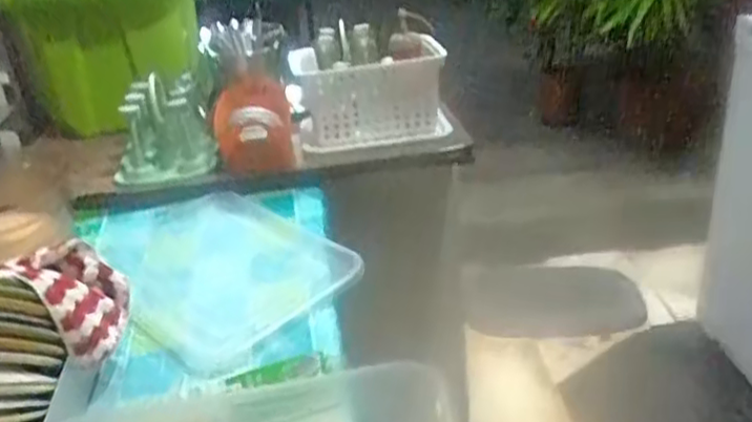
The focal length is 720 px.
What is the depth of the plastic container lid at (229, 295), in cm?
97.6
